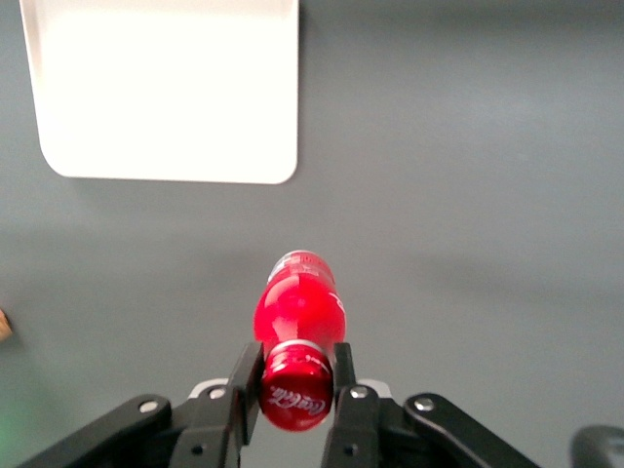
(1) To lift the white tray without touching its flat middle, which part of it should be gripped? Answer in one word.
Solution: Edge
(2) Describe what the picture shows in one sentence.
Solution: A black gripper holds a shiny red Coca-Cola bottle over a grey surface, with a white tray with rounded corners nearby.
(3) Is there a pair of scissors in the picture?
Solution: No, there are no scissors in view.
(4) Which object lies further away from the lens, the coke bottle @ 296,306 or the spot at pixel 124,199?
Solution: the spot at pixel 124,199
